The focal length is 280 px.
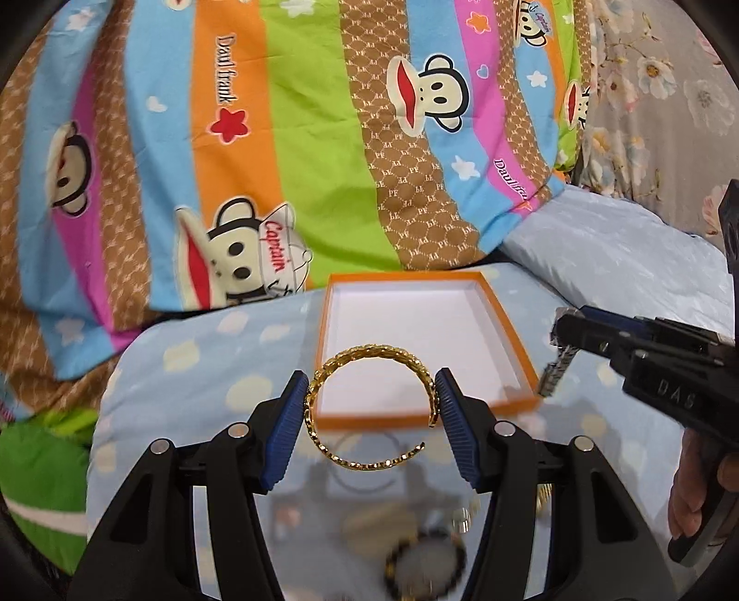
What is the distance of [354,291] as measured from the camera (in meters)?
0.382

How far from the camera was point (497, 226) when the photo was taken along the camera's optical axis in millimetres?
465

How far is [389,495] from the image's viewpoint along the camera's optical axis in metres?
0.181

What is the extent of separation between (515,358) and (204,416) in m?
0.325

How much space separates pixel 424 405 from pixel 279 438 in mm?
199

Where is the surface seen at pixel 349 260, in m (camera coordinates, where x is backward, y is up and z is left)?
(-0.442, 0.063, 0.030)

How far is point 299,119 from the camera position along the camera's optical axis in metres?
0.395

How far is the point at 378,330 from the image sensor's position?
1.077 feet

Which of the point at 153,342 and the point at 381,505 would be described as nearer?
the point at 381,505

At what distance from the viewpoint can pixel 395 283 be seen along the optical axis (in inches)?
14.92

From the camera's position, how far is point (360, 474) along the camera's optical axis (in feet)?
0.645

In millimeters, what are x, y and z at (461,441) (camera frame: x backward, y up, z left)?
(-78, -44, -29)

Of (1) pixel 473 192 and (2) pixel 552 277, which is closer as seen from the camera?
(2) pixel 552 277

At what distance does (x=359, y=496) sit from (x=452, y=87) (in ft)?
2.266

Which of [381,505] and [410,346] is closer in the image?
[381,505]

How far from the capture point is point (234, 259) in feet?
1.210

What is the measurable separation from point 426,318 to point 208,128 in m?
0.427

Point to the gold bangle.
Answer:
[369, 411]
